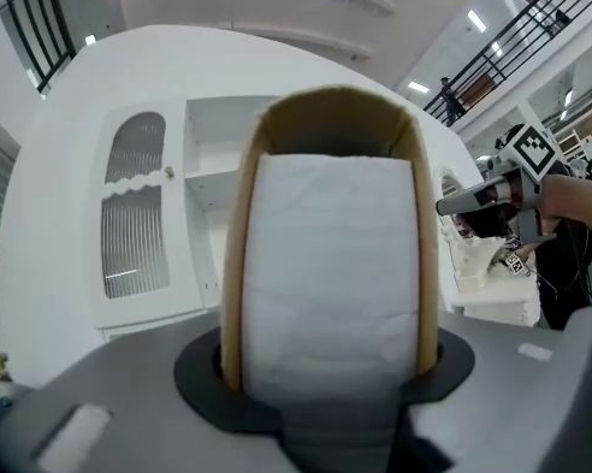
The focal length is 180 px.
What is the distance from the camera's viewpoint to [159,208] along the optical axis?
39.7cm

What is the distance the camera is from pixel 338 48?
8.615 feet

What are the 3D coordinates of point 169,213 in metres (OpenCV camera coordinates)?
(-0.298, -0.046, 0.388)

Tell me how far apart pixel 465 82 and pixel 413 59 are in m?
1.428

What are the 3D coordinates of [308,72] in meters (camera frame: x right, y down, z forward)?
(0.052, -1.175, 1.007)

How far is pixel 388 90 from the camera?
1239 mm

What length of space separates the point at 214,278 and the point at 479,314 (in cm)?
127.7

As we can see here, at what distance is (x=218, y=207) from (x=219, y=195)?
0.322ft

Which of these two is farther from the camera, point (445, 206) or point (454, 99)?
point (454, 99)

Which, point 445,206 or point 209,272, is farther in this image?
point 209,272

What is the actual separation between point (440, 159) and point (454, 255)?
0.841 meters

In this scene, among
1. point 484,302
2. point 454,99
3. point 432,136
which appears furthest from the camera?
point 454,99

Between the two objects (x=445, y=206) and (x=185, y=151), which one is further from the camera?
(x=185, y=151)

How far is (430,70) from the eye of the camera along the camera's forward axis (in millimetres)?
2533

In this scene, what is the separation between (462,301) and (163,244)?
1346mm

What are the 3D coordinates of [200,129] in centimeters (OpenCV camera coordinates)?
(-39.1, -40.7, 61.5)

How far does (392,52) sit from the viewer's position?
240.6 centimetres

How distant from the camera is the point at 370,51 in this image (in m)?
2.497

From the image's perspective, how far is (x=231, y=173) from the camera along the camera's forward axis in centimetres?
47.7

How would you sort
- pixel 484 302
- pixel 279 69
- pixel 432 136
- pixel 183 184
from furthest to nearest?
pixel 432 136, pixel 279 69, pixel 484 302, pixel 183 184

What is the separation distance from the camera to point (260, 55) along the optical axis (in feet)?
3.113

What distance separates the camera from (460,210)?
0.190 metres

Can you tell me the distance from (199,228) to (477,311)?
134.3 centimetres
